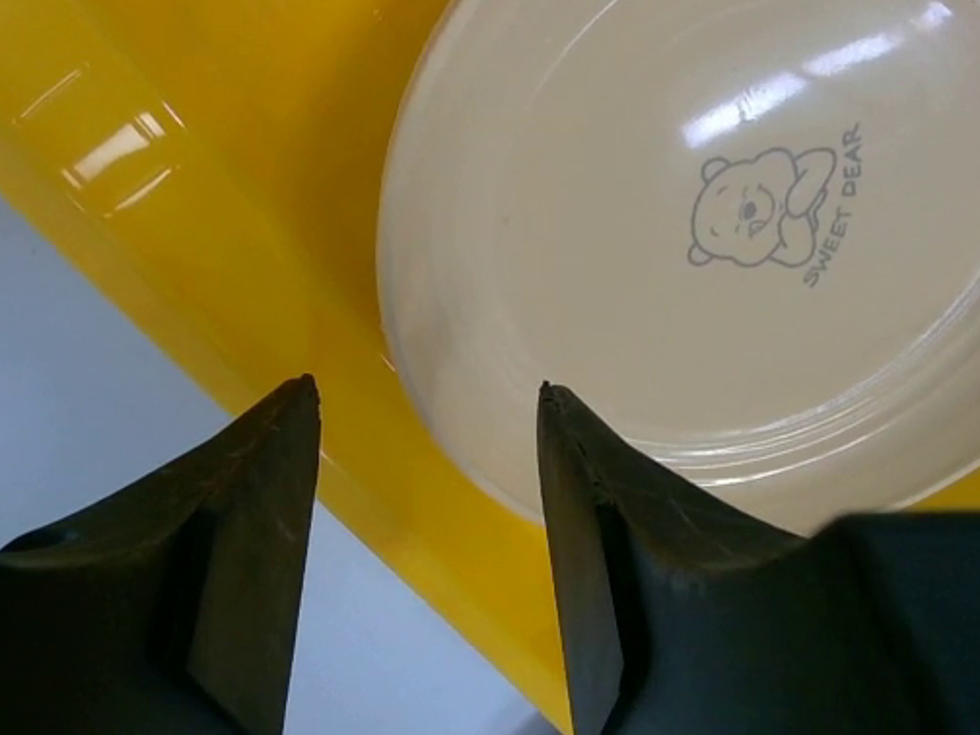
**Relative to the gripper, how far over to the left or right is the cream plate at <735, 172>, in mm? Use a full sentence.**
Relative to the jaws, the side-to-side position of the cream plate at <735, 172> is 74 mm to the right.

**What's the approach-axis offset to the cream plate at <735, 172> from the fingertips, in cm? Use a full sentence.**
Counting only the direction the gripper points, the cream plate at <735, 172> is ahead of the jaw tips by 6.5 cm.

